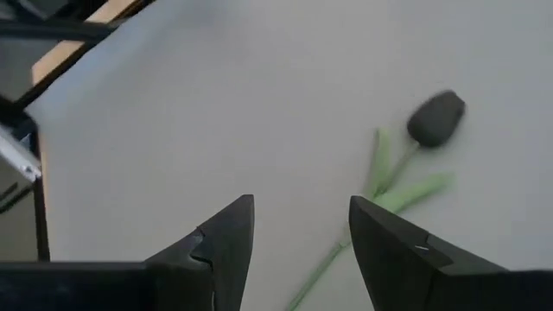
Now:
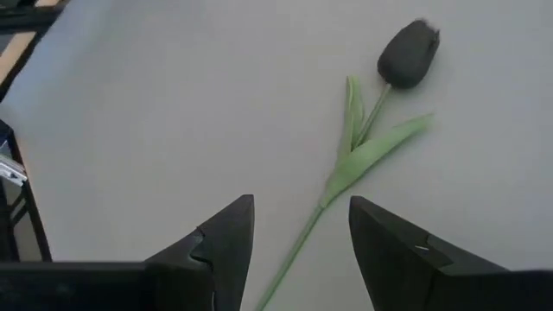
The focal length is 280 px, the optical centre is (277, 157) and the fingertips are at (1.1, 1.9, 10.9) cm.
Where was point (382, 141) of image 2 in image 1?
[405, 193]
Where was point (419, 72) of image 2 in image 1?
[445, 133]
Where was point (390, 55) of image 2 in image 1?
[421, 117]
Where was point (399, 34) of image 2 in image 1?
[431, 101]
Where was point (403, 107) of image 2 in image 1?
[426, 166]
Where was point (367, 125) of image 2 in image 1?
[390, 178]
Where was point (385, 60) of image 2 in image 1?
[415, 121]
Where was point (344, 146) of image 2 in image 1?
[367, 193]
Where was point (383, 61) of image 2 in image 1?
[412, 123]
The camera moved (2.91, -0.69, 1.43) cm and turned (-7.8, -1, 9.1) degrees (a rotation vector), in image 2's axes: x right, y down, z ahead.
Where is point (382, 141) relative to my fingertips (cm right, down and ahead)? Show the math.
Same point in image 1: (405, 193)
Lens distortion: small
Corrected for the turn = (405, 193) rotated by (7.8, 1, -9.1) degrees = (412, 134)
Shift in x = 412 − 382 = 30 px
Pixels from centre = 412 − 277 = 135 px
Depth = (focal length × move right − pixels from centre × move ahead) ÷ shift = (280 × 2.91 − 135 × 1.43) ÷ 30 = (814.8 − 193.05) ÷ 30 = 621.75 ÷ 30 = 20.7 cm
Right of the camera = (x − centre x) × depth ÷ focal length = (382 − 277) × 20.7 ÷ 280 = 7.8 cm
Down from the camera = (y − centre y) × depth ÷ focal length = (141 − 157) × 20.7 ÷ 280 = -1.2 cm
Offset = (right, down, depth) − fingertips = (7.8, -1.2, 20.7) − (1.1, 1.9, 10.9) = (6.7, -3.1, 9.8) cm
Would closing now pinch that exact spot? no
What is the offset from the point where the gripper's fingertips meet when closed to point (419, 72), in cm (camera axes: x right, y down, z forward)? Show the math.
Same point in image 1: (445, 133)
Lens distortion: small
Corrected for the turn = (445, 133) rotated by (7.8, 1, -9.1) degrees = (447, 66)
Shift in x = 447 − 419 = 28 px
Pixels from centre = 447 − 277 = 170 px
Depth = (focal length × move right − pixels from centre × move ahead) ÷ shift = (280 × 2.91 − 170 × 1.43) ÷ 28 = (814.8 − 243.1) ÷ 28 = 571.7 ÷ 28 = 20.4 cm
Right of the camera = (x − centre x) × depth ÷ focal length = (419 − 277) × 20.4 ÷ 280 = 10.3 cm
Down from the camera = (y − centre y) × depth ÷ focal length = (72 − 157) × 20.4 ÷ 280 = -6.2 cm
Offset = (right, down, depth) − fingertips = (10.3, -6.2, 20.4) − (1.1, 1.9, 10.9) = (9.2, -8.1, 9.5) cm
Would closing now pinch that exact spot? no
